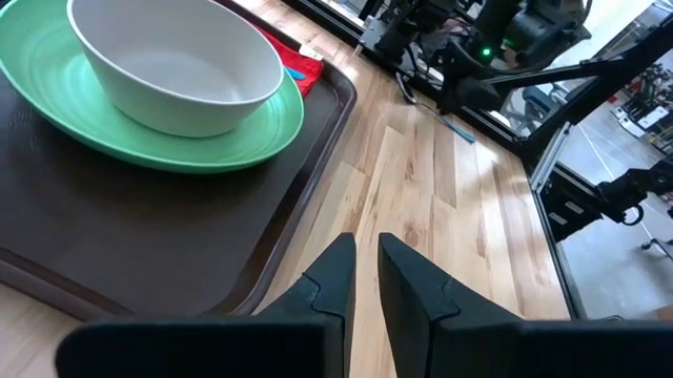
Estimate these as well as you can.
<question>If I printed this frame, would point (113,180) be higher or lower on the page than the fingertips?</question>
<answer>Higher.</answer>
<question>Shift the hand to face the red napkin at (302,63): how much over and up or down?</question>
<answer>64 millimeters to the left and 63 millimeters up.</answer>
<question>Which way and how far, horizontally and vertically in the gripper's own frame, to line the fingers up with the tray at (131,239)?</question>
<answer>154 millimeters to the left and 56 millimeters down.</answer>
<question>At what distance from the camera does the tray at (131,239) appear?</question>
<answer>234 millimeters.</answer>
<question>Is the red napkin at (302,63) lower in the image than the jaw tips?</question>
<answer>No.</answer>
